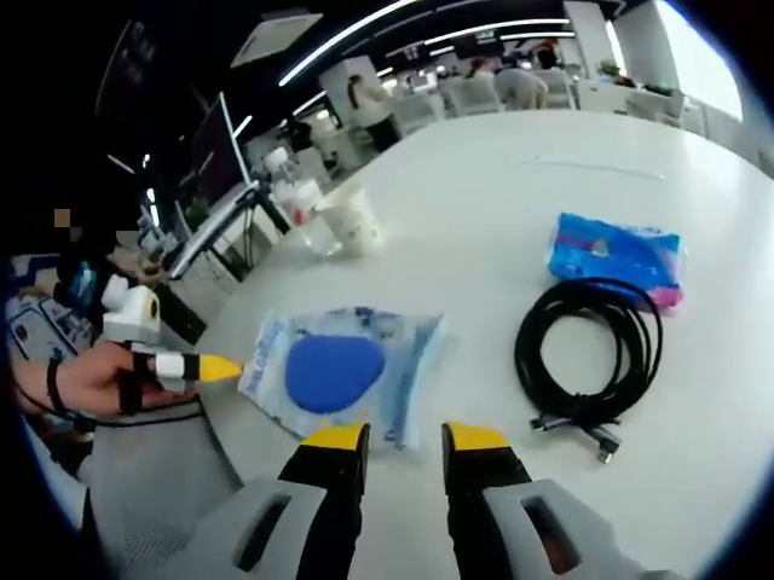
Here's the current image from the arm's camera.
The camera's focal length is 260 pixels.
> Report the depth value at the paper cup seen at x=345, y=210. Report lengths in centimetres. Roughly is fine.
The paper cup seen at x=345, y=210 lies at roughly 28 cm from the camera.
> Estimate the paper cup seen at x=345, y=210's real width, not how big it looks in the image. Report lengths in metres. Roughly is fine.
The paper cup seen at x=345, y=210 is approximately 0.05 m in width.
